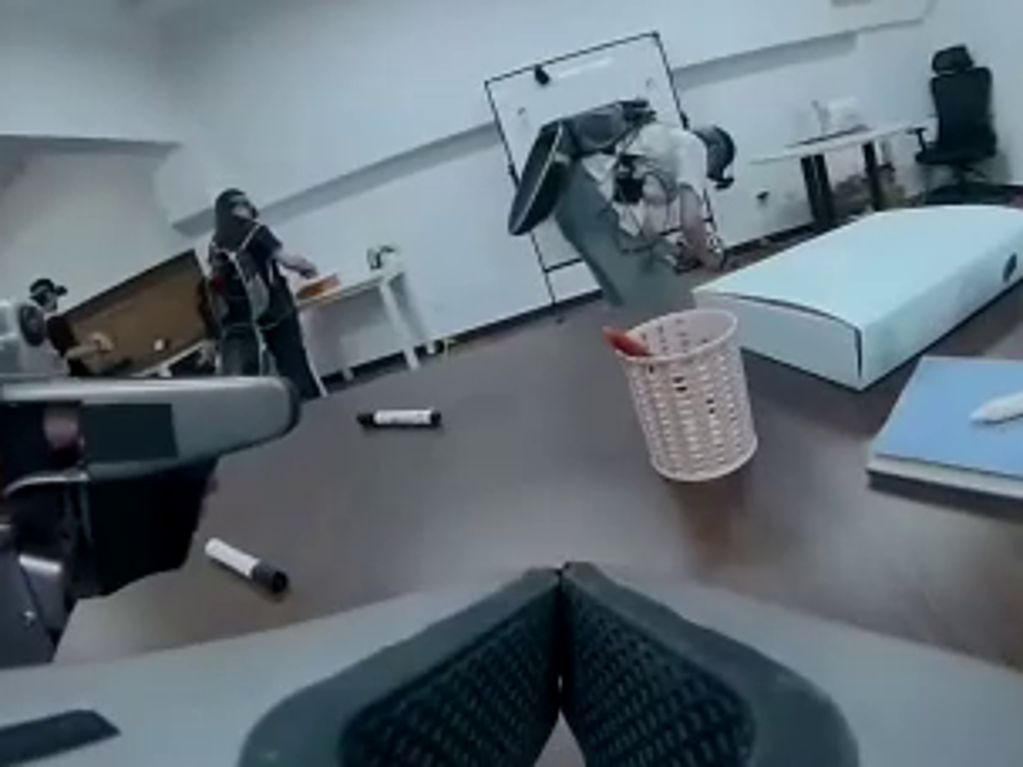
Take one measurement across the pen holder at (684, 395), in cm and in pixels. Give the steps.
True size ≈ 7.8 cm
Edge pixels: (636, 413), (745, 380)
Apparent size = √((745 − 636)² + (413 − 380)²) = 114 px
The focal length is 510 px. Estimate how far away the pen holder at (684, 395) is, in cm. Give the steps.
Depth = focal length × true size / apparent size = 510 × 7.8 / 114 = 34.9 cm
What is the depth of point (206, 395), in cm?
15.4
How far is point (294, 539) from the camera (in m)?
0.411
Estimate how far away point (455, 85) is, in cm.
322.5
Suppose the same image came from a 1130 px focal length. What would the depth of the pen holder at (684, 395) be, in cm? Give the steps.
Depth = focal length × true size / apparent size = 1130 × 7.8 / 114 = 77.3 cm
